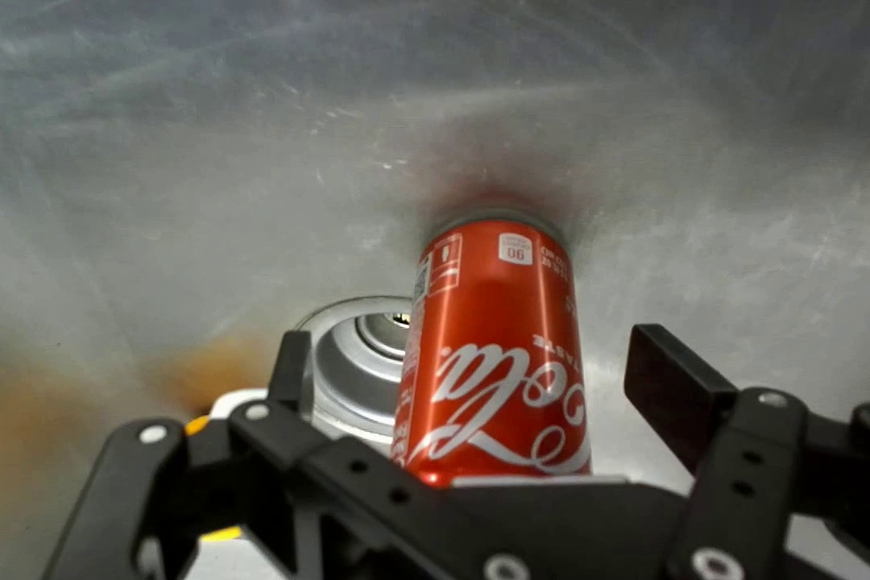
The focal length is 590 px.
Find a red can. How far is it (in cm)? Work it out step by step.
Position in the image: (496, 355)
Edges: (404, 357), (579, 343)
Span in pixels = sqrt((579 - 404)**2 + (357 - 343)**2) = 176 px
Real span ~ 5.4 cm
Depth = focal length * real span / span in pixels = 590 * 5.4 / 176 = 18.1 cm
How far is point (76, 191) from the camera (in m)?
0.224
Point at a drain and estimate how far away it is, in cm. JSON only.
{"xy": [362, 367], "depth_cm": 33.0}
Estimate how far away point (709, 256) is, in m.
0.204
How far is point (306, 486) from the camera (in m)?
0.093
